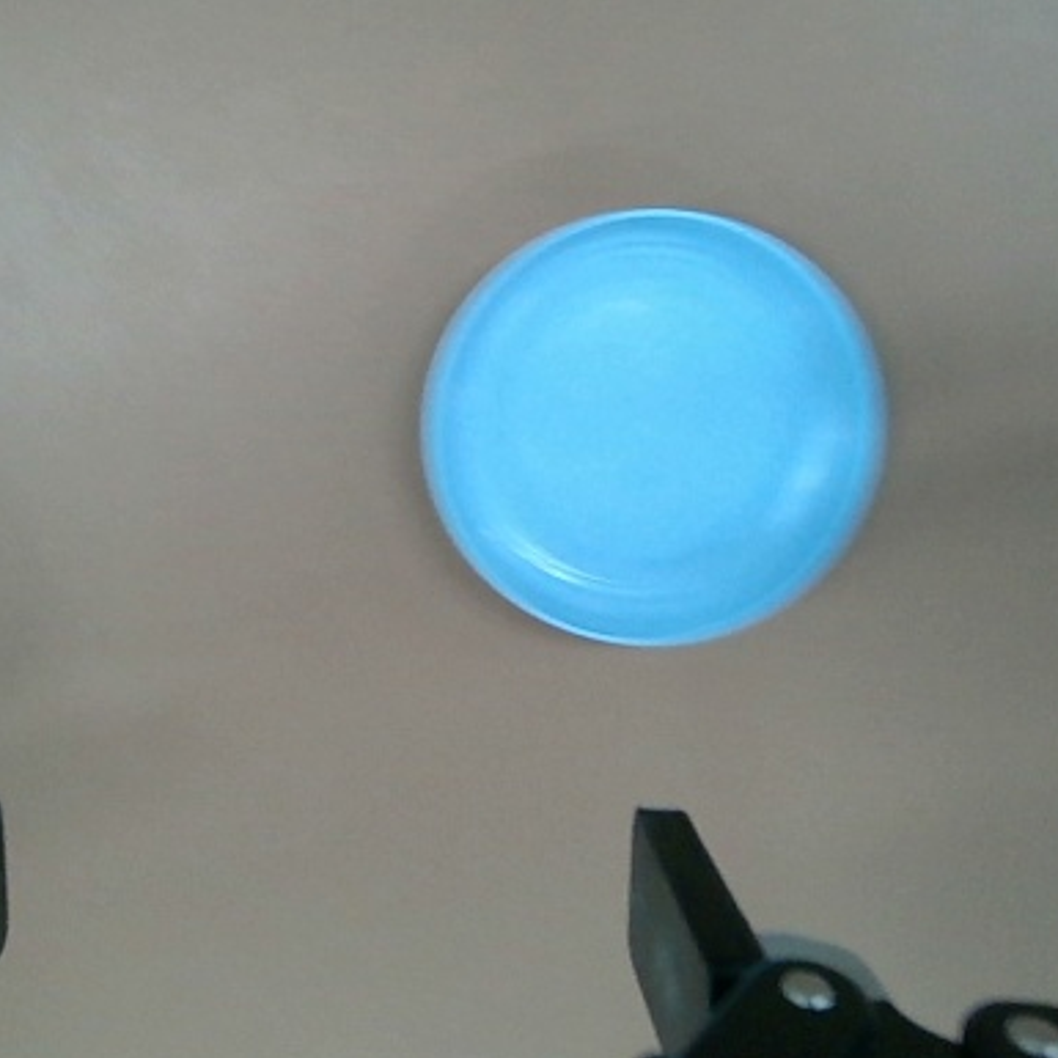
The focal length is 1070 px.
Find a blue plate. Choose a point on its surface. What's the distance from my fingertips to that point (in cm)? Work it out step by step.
Where the fingertips would meet: pixel (327, 828), depth ≈ 16.4 cm
Blue plate: pixel (655, 408), depth ≈ 49.4 cm
Ahead = object depth - fingertip depth = 49.4 - 16.4 = 33.0 cm
Right of the fingertips ≈ 13.1 cm
Down from the fingertips ≈ -7.5 cm
Total distance = √(ahead² + right² + down²) = √(33.0² + 13.1² + (-7.5)²) = 36.3 cm
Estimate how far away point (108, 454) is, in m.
0.535
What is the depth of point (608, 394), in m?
0.495
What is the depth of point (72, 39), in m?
0.502
